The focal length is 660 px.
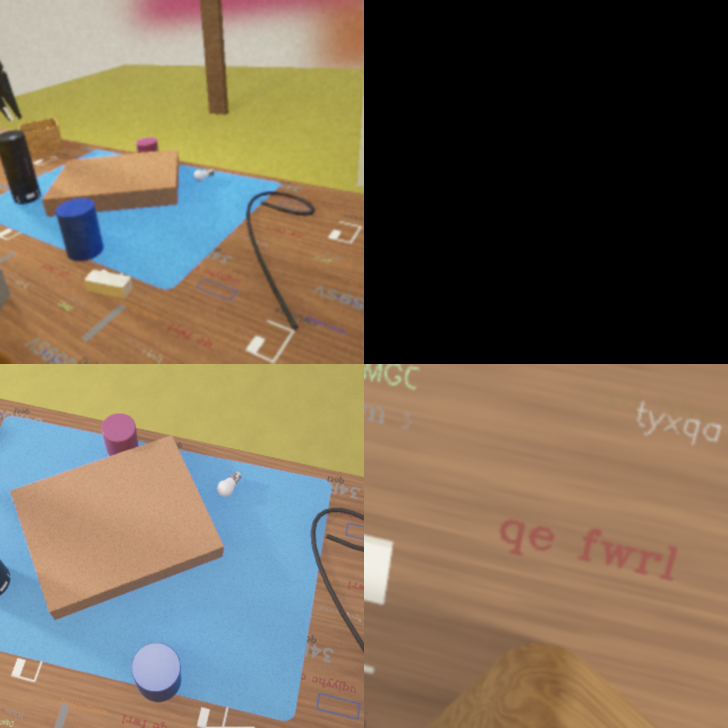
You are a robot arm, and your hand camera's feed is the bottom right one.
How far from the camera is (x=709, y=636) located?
212mm

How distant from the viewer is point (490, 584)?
0.699 ft

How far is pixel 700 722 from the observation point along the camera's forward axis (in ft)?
0.728

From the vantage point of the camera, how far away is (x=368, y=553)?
0.214m
